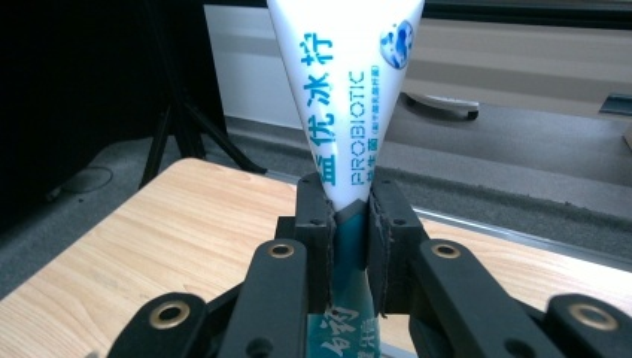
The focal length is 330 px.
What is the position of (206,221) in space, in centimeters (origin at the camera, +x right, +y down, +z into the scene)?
(-13.4, 5.3, 40.0)

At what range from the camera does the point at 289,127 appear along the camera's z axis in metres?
1.580

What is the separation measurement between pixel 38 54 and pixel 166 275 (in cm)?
116.0

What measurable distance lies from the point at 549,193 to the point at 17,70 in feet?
6.337

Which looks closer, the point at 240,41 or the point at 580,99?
the point at 580,99

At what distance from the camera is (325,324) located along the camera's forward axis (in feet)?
0.317

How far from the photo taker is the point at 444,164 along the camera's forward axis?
1.423 m

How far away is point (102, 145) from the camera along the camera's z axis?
1400 mm

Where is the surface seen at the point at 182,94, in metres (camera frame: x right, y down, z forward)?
(-0.531, -0.337, 1.293)

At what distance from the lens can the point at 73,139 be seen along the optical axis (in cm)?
128.6

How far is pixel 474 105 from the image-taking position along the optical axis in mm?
1647

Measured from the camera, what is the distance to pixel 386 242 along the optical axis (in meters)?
0.076

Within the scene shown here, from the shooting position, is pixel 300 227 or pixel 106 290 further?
pixel 106 290

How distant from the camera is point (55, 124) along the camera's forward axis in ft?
3.952

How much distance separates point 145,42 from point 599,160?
1.909m

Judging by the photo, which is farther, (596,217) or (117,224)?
(596,217)

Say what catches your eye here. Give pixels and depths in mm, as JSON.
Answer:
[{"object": "white toothpaste tube", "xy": [346, 90], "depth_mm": 78}]

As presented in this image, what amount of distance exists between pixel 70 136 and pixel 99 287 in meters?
1.229
